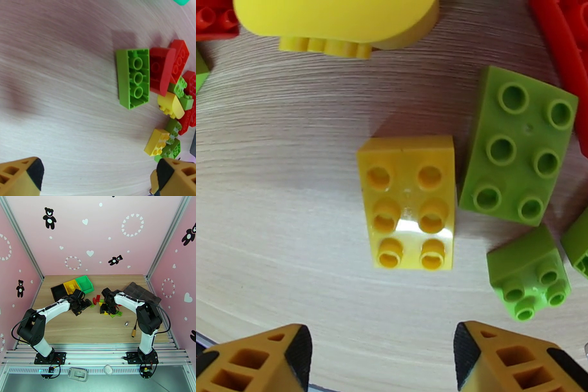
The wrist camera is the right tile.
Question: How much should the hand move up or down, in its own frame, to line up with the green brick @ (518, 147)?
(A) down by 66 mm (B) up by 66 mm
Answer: B

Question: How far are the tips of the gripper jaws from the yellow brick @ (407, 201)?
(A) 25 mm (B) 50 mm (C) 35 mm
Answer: B

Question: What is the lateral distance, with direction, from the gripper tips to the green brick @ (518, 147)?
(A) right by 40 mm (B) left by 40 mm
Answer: A

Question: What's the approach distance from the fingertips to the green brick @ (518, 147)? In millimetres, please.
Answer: 15 mm

